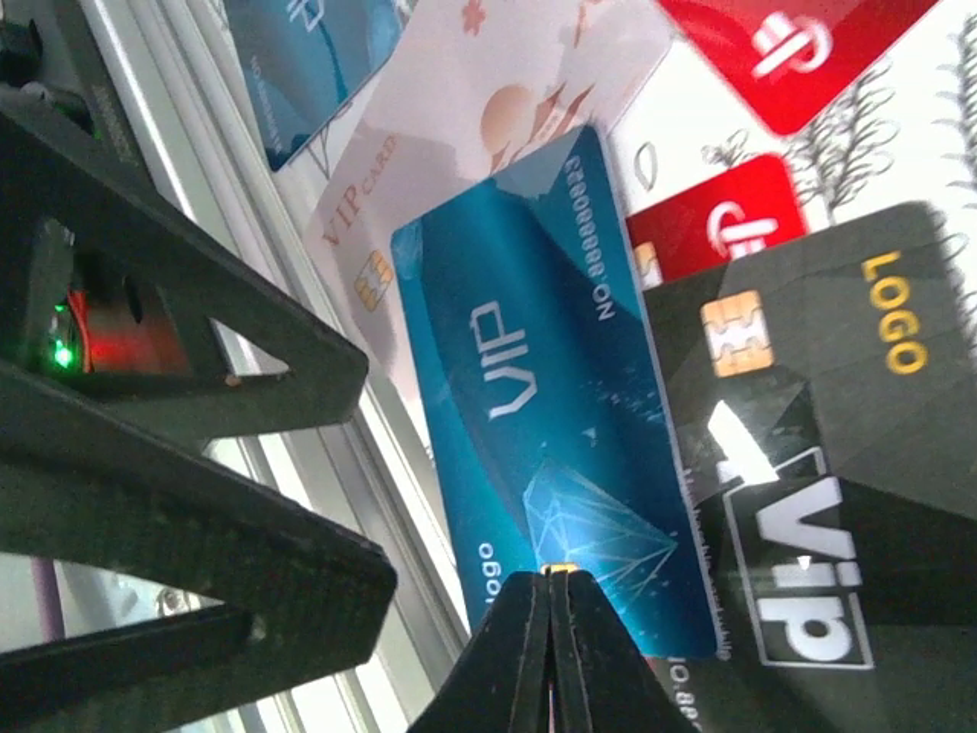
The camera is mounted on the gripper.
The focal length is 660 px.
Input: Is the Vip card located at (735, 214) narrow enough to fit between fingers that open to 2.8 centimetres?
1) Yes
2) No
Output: 1
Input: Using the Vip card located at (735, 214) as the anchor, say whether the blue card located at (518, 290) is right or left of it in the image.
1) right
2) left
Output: 2
